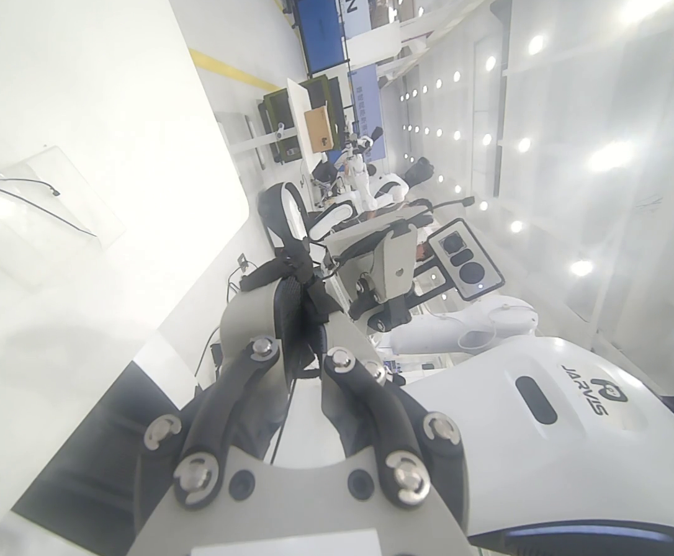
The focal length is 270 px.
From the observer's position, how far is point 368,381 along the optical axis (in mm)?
86

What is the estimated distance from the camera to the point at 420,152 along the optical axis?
6.64 metres

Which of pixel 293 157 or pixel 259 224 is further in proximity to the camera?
pixel 293 157

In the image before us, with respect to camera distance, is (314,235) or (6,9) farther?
(314,235)

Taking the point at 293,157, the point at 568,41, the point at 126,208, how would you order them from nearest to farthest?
the point at 126,208
the point at 293,157
the point at 568,41

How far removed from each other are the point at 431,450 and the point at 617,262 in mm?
5160

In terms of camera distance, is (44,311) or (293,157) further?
(293,157)

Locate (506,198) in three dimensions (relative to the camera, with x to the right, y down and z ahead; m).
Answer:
(2.946, -1.386, 5.315)

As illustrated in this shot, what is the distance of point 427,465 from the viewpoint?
6.9 cm

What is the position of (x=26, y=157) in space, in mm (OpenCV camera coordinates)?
(-300, -115, 241)

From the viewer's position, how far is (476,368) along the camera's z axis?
47.4 cm

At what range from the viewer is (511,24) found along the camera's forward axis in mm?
4766

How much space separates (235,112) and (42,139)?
7.810 feet

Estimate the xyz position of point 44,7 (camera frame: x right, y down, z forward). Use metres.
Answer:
(-0.325, -0.299, 0.285)

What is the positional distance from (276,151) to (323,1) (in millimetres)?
3718

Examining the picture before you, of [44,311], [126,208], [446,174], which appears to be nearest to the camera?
[44,311]

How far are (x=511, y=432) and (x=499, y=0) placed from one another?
6.79 meters

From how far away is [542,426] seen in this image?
36.6cm

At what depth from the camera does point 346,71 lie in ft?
18.27

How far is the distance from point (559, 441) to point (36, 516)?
780 mm

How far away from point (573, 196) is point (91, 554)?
5576 millimetres

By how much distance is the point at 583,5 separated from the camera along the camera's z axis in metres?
3.88

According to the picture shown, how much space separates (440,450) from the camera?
0.232 ft
